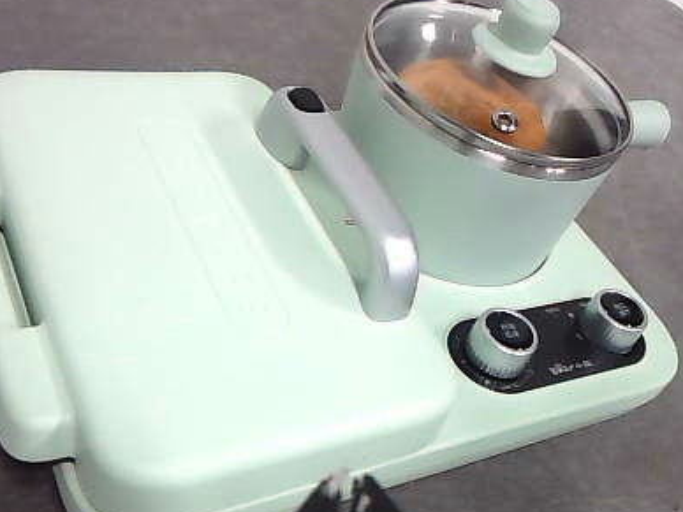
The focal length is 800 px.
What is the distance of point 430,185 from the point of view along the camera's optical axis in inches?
16.22

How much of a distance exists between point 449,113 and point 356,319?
134 millimetres

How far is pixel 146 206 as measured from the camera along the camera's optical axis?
37.4 centimetres

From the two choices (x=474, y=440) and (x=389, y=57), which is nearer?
(x=474, y=440)

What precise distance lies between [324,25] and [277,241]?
0.417m

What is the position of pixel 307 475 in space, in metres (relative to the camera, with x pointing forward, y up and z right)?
(0.319, -0.089, -0.014)

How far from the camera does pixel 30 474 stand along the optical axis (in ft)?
1.165

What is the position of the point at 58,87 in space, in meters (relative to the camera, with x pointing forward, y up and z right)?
(0.419, 0.086, -0.145)

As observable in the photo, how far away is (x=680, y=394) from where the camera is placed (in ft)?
1.720

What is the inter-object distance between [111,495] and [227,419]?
49mm

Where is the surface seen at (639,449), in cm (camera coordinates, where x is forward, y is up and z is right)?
(47.7, -11.7, 18.1)

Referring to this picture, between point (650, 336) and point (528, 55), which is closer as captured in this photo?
point (528, 55)

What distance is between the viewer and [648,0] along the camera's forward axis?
106.8 cm

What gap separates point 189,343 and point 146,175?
106 mm

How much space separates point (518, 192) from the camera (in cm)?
40.4

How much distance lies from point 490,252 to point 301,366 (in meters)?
0.147

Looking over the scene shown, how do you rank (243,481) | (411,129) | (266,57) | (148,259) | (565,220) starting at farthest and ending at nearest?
1. (266,57)
2. (565,220)
3. (411,129)
4. (148,259)
5. (243,481)

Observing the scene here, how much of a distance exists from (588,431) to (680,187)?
1.131ft

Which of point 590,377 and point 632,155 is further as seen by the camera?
point 632,155

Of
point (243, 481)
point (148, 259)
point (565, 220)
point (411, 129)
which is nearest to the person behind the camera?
point (243, 481)

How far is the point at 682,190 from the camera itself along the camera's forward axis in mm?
729

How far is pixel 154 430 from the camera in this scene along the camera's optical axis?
29.0 centimetres

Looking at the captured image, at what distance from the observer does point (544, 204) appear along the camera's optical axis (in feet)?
1.365
